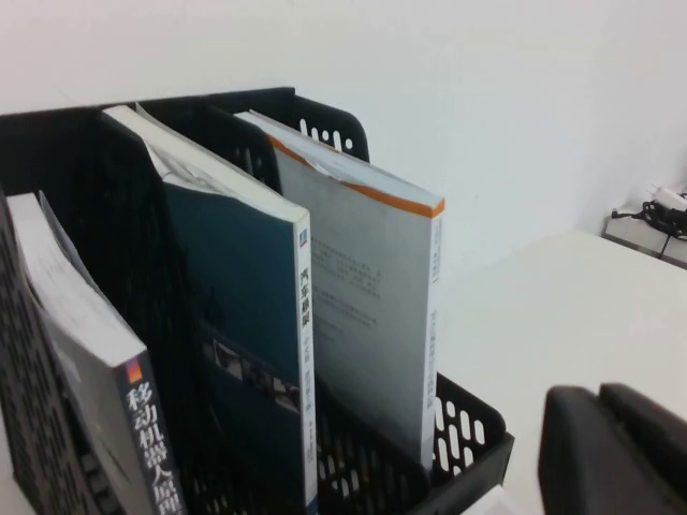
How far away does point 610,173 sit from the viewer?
38.47 inches

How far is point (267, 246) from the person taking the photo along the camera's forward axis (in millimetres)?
320

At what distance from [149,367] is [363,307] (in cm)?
20.3

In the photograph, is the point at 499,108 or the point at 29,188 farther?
the point at 499,108

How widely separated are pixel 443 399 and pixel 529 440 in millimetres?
164

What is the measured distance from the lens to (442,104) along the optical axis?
64.9 centimetres

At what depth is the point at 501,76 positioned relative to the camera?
2.292ft

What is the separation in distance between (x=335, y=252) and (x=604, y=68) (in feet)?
1.940

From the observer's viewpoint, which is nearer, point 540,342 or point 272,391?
point 272,391

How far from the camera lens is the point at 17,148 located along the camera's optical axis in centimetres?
39.4

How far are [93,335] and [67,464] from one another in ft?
0.533

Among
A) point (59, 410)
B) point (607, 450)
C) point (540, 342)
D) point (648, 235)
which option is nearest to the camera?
point (607, 450)

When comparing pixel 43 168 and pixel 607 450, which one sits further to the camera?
pixel 43 168

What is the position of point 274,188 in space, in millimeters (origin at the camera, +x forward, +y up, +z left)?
(445, 54, 45)

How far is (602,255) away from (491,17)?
0.510 m

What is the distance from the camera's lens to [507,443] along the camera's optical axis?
0.454 m

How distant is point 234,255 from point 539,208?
0.627 metres

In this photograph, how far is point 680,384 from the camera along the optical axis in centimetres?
71.8

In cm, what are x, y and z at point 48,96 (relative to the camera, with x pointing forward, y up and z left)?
(40.6, 10.6, 18.0)

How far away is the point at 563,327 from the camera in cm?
80.9

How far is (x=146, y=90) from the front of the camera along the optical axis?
448 mm

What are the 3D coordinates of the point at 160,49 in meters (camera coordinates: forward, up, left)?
(0.444, 0.147, 0.122)

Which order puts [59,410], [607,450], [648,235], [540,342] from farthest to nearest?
[648,235], [540,342], [59,410], [607,450]
